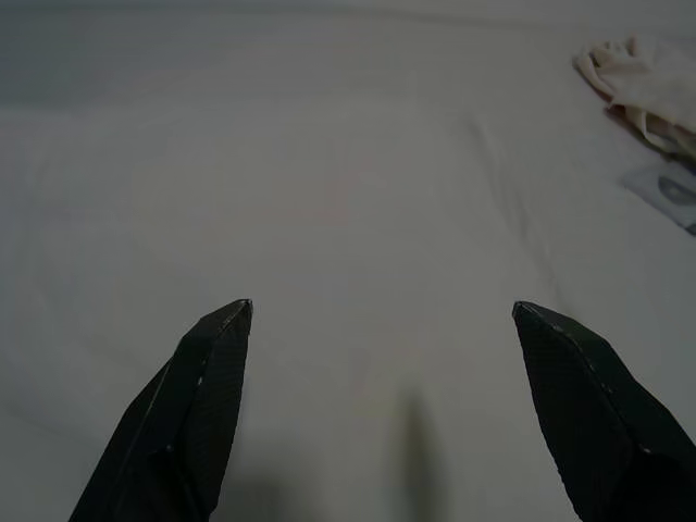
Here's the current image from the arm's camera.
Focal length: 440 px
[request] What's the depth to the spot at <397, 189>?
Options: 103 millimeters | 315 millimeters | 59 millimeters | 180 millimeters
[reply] 315 millimeters
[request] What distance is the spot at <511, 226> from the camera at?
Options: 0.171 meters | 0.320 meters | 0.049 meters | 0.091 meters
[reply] 0.320 meters
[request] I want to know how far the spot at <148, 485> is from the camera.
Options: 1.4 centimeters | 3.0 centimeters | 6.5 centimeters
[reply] 6.5 centimeters
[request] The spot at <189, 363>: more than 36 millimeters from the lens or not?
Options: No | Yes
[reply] Yes
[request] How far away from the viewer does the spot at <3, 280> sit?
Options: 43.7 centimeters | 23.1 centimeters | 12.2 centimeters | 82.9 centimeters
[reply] 23.1 centimeters
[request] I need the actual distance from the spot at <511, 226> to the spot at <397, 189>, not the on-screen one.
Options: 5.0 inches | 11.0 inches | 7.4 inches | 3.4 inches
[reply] 3.4 inches
